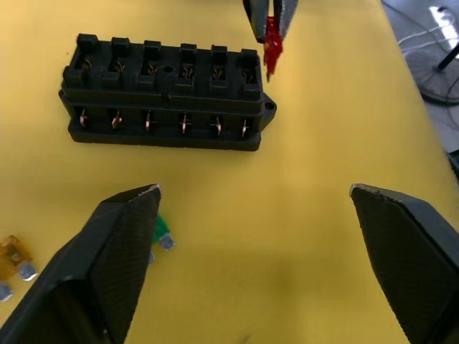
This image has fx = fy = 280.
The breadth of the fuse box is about 5 cm.
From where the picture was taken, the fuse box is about 13 cm away.
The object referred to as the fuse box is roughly 11 cm long.
